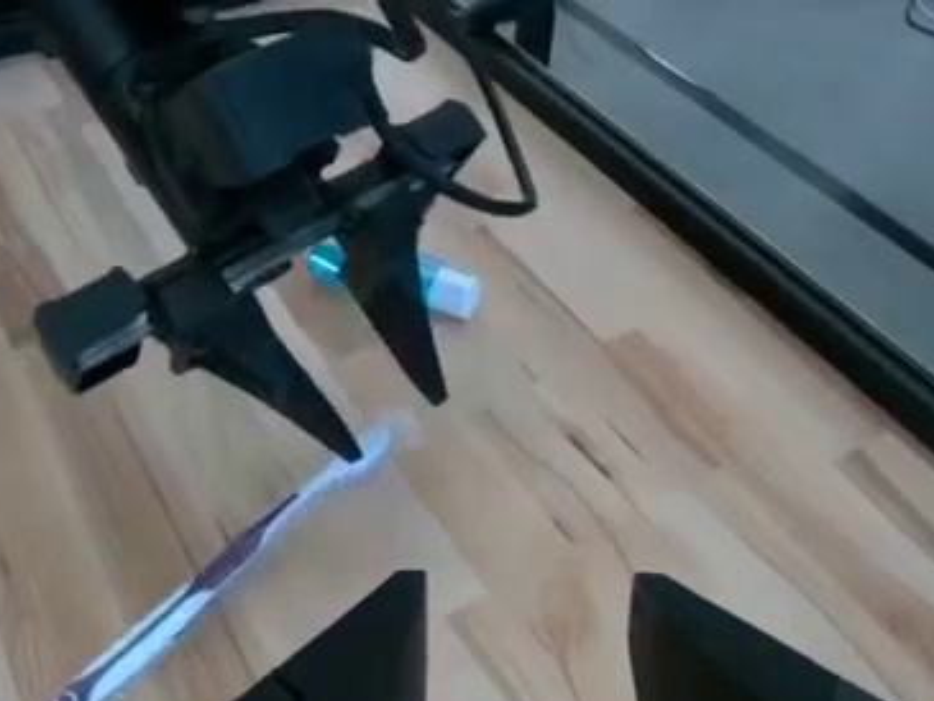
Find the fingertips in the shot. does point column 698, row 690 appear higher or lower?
lower
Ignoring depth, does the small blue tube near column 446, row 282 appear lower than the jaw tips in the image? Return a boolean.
false
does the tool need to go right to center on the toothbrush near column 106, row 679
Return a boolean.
false
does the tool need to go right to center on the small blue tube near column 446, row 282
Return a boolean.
false
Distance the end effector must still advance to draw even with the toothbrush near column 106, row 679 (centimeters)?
17 cm
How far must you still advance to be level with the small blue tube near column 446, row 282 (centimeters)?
34 cm
